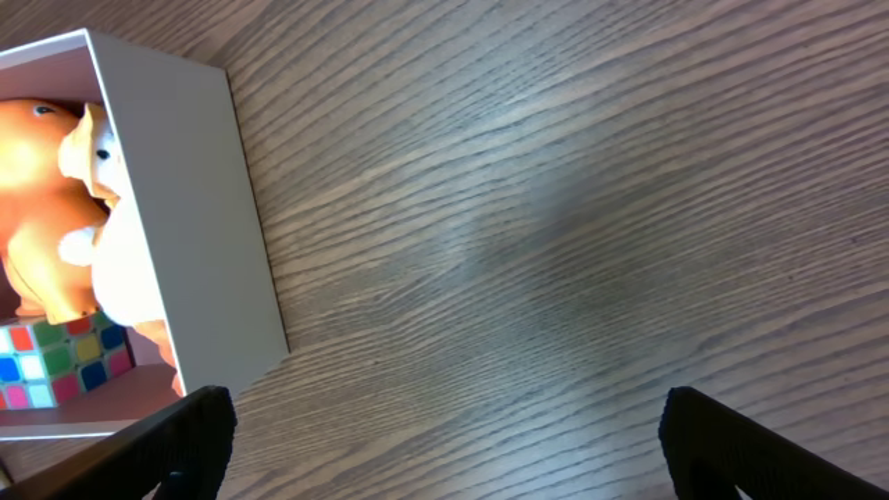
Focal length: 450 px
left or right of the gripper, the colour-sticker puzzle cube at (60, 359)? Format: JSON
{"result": "left"}
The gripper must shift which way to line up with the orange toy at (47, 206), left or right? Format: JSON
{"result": "left"}
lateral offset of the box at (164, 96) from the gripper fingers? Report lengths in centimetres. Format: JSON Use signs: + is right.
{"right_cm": -13.9}
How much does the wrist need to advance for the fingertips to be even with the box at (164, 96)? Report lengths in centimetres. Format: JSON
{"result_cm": 16.2}
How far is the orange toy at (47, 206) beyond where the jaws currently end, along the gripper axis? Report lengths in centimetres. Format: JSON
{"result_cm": 17.6}
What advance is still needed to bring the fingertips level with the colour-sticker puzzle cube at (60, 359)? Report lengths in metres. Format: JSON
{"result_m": 0.156}
